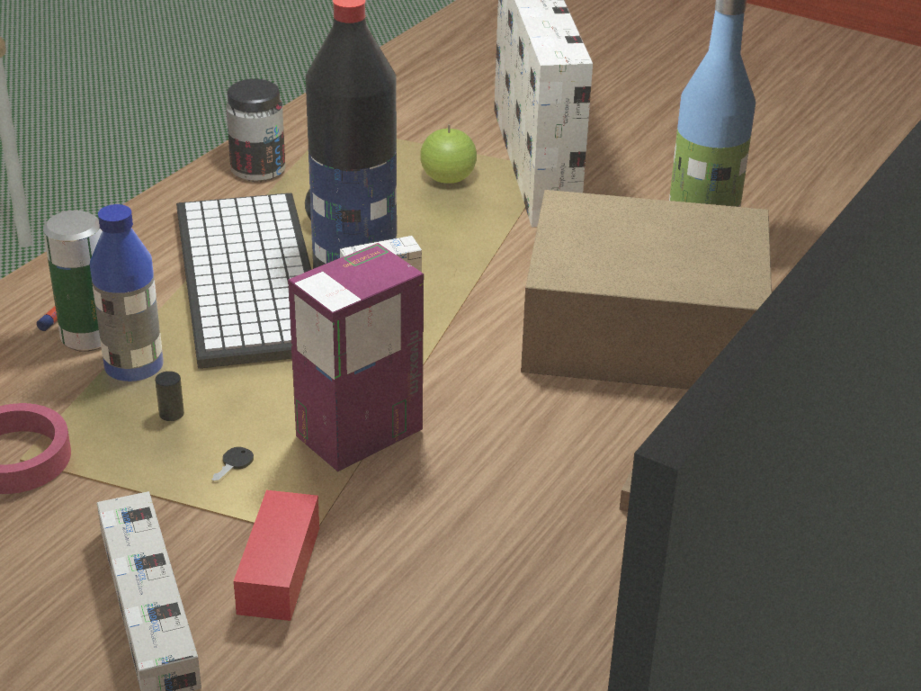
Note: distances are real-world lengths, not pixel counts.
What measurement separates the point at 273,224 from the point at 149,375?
0.28m

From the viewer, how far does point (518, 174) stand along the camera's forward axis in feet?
5.89

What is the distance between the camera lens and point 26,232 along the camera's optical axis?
3.27 metres

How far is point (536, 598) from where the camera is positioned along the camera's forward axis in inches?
49.52

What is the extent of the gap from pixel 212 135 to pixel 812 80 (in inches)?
77.98

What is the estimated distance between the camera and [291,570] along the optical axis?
1223 millimetres

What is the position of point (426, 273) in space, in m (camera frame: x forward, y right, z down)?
(1.644, -0.036, -0.076)

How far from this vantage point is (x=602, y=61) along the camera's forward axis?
2.08 metres

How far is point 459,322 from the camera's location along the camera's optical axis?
5.168 ft

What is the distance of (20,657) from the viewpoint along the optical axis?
119.5 centimetres

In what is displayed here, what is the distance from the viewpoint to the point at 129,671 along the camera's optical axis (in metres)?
1.19

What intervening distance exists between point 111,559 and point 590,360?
0.50m

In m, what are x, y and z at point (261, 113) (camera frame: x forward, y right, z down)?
(1.747, -0.225, -0.261)

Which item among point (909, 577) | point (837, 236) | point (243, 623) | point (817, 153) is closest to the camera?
point (837, 236)

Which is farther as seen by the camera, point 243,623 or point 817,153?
point 817,153

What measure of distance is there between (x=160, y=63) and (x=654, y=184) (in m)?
2.49

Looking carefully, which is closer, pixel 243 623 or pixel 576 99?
pixel 243 623
